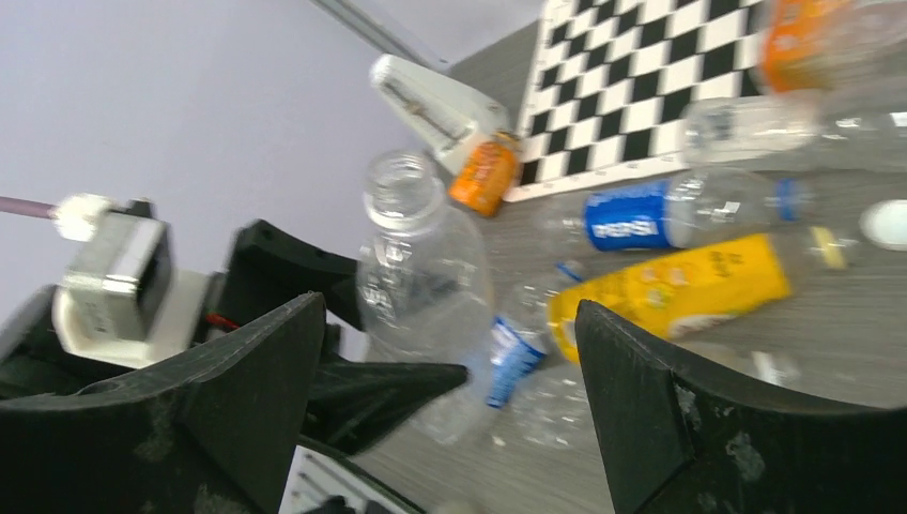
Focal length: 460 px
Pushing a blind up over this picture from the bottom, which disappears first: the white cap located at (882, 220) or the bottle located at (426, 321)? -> The bottle.
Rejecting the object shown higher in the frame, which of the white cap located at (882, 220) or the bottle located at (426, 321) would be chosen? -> The bottle.
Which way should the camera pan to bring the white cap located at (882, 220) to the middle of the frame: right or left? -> Right.
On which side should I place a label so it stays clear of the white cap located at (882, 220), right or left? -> Left.
